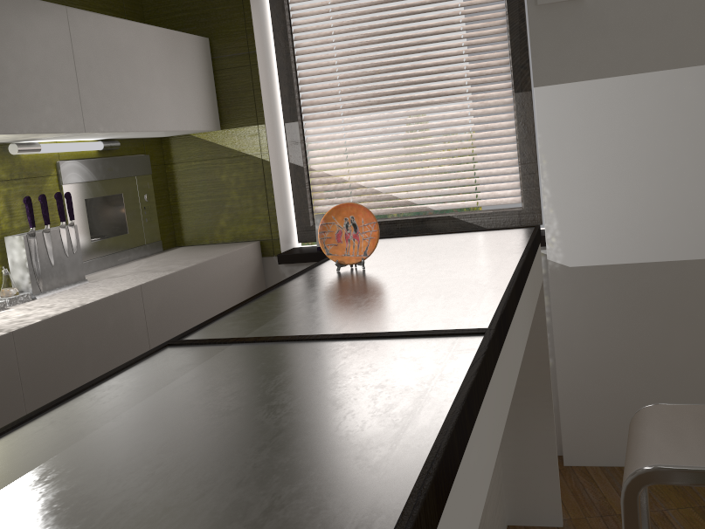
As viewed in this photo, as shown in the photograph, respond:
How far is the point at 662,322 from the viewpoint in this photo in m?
3.18

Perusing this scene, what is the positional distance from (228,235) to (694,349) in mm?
2161

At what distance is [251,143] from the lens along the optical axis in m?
3.68

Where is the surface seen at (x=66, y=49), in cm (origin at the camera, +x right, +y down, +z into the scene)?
(-97, -73, 263)

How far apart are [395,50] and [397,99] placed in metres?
11.0

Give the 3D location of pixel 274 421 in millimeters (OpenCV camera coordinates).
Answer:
(-103, 209, 1039)

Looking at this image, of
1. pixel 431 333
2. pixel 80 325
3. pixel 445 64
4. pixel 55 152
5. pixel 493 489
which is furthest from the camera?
pixel 445 64

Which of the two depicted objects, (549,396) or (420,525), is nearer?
(420,525)

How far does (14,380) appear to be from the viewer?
213 centimetres

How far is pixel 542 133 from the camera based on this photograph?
319 cm

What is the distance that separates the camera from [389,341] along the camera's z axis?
54.5 inches

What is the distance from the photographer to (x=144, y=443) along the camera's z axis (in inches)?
39.7

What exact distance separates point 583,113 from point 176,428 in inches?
99.4

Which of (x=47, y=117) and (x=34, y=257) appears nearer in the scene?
(x=47, y=117)

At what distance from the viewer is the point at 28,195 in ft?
8.75

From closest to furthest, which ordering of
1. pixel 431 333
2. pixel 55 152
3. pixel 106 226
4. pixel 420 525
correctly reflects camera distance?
pixel 420 525 < pixel 431 333 < pixel 55 152 < pixel 106 226

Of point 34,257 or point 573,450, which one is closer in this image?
point 34,257

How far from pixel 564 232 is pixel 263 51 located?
5.40 ft

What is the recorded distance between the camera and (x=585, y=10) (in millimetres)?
3059

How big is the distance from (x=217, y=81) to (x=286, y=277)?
99 cm

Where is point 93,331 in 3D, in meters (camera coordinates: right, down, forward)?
(-0.82, 0.21, 2.47)

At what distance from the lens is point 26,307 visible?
2.51 m

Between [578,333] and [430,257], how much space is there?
1.25 metres
